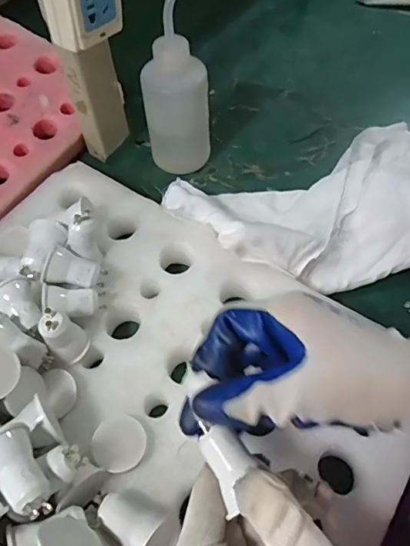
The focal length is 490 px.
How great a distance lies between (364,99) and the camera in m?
0.554

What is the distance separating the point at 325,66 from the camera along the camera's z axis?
1.918 ft

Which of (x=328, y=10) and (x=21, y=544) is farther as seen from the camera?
(x=328, y=10)

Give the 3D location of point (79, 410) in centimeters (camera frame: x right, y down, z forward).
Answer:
(-8.7, 9.4, 34.4)

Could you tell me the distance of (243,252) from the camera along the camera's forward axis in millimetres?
392

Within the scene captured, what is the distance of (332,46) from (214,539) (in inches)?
22.48

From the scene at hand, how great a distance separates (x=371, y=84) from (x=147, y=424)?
1.520 feet

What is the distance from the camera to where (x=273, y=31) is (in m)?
0.621

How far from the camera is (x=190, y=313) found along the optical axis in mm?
382

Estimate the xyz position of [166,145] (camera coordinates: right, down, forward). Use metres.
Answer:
(-0.038, -0.126, 0.470)

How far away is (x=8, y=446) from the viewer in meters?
0.278

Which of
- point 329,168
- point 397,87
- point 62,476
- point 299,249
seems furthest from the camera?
point 397,87

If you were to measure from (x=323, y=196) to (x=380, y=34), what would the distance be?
1.079 ft

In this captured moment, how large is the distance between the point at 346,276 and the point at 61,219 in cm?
24.8

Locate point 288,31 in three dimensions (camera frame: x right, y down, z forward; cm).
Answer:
(11.0, -31.7, 61.6)

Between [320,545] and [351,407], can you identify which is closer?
[320,545]

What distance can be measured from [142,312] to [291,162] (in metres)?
0.236

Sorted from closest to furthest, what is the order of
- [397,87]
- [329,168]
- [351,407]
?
[351,407], [329,168], [397,87]

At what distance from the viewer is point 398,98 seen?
1.825 feet

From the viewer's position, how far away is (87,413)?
34.4cm

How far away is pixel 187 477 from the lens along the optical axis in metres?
0.324

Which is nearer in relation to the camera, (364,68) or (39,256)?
(39,256)

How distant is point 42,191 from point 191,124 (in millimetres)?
155
